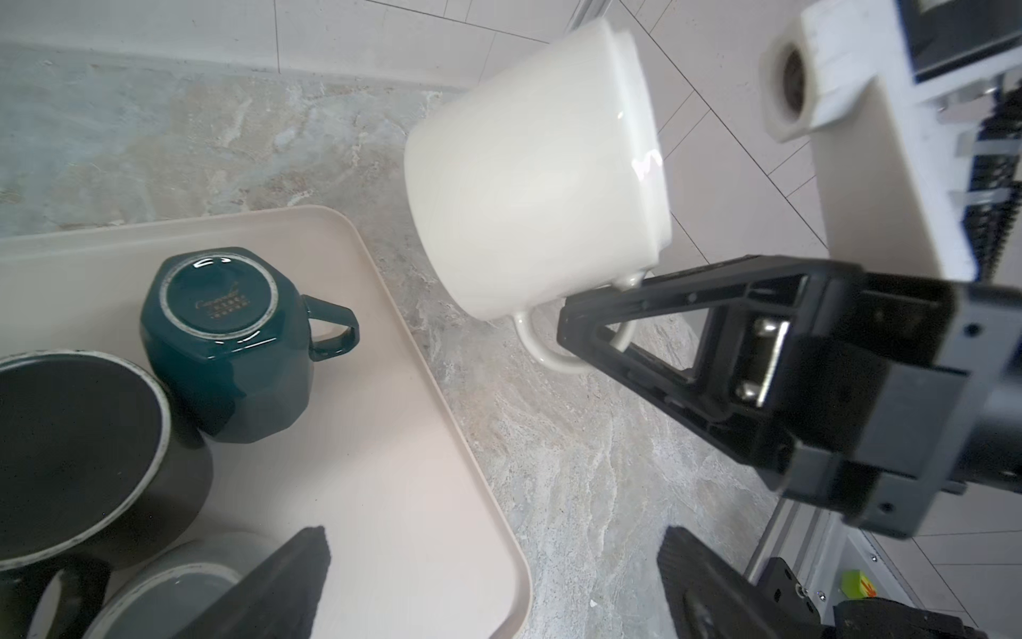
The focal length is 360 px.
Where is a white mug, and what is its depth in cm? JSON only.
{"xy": [537, 191], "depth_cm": 12.5}
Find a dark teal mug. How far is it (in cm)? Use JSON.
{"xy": [232, 351], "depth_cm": 16.6}
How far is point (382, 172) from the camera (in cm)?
40.7
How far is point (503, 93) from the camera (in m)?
0.127
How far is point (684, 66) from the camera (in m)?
0.525
